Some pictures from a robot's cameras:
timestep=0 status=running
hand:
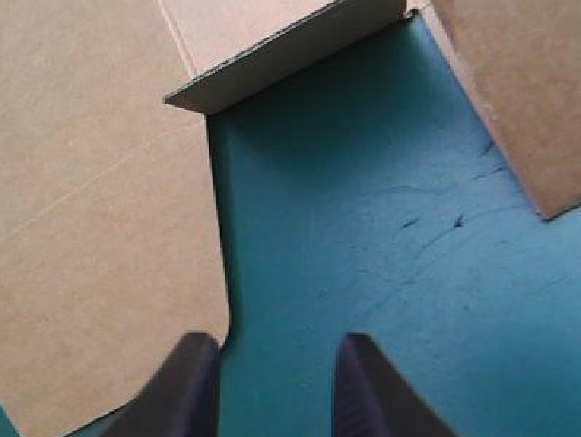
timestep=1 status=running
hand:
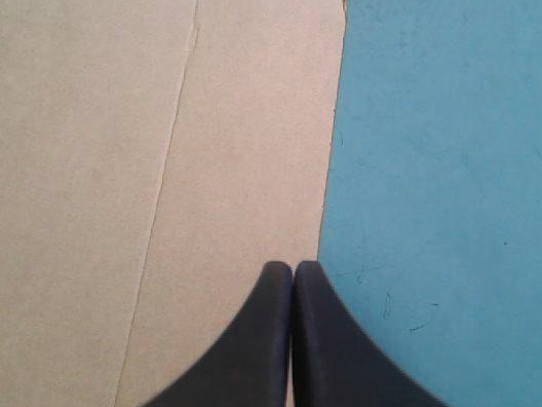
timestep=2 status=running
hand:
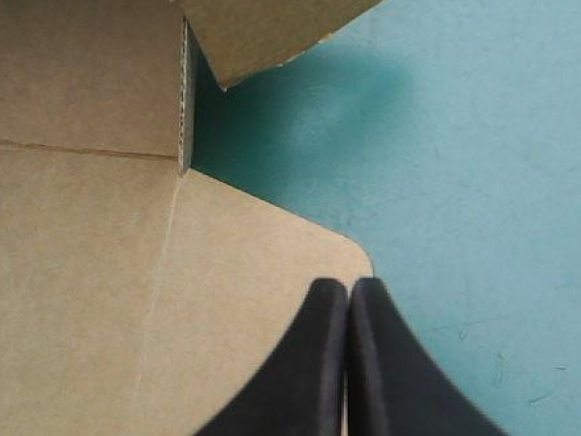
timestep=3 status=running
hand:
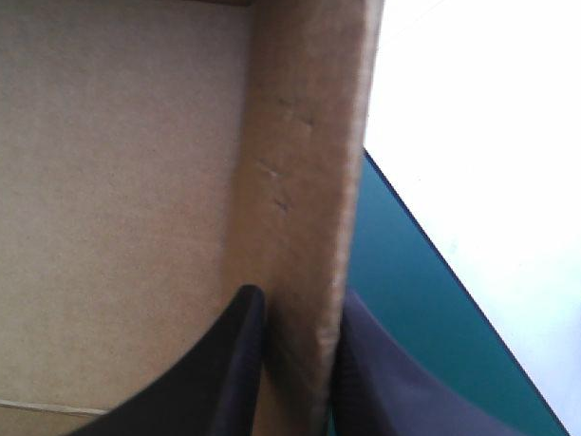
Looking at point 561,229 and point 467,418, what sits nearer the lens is point 467,418.
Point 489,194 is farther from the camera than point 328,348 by 17 centimetres.
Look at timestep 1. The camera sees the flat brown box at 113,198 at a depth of 31 centimetres.
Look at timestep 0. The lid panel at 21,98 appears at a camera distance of 37 centimetres.
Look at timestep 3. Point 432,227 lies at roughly 27 centimetres from the camera.
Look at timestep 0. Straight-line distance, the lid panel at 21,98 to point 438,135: 21 centimetres.
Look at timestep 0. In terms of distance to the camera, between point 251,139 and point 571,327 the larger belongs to point 251,139.
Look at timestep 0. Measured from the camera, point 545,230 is 27 centimetres away.
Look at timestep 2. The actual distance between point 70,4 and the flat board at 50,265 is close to 14 centimetres.
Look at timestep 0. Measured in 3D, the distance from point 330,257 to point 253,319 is 4 centimetres.
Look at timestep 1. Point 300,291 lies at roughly 10 centimetres from the camera.
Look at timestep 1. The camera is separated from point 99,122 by 32 centimetres.
